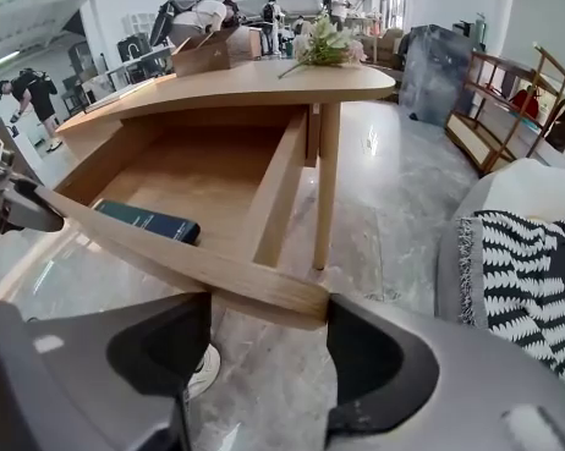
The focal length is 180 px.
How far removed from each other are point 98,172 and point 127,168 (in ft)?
0.19

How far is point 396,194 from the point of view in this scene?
685 millimetres

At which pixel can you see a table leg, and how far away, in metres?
(324, 188), 0.333 metres

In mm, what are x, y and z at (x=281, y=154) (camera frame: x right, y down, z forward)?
(0, -63, 154)

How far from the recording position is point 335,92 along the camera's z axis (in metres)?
0.16

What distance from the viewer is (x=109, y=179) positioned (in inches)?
9.46

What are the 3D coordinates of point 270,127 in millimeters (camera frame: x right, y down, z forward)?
(-19, -177, 302)

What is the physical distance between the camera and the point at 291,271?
510 mm

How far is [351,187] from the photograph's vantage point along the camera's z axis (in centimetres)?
71.8

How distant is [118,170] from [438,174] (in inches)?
48.45

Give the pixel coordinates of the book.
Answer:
(147, 221)

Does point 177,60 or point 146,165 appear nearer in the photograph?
point 146,165

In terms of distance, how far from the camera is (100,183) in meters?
0.22

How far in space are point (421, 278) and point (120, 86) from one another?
16.331 ft

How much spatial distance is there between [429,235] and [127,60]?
15.457 ft

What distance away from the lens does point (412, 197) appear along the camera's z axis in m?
0.68

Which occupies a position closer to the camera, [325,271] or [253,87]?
[253,87]

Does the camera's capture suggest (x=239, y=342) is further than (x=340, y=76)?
Yes

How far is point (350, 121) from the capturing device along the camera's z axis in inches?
45.86
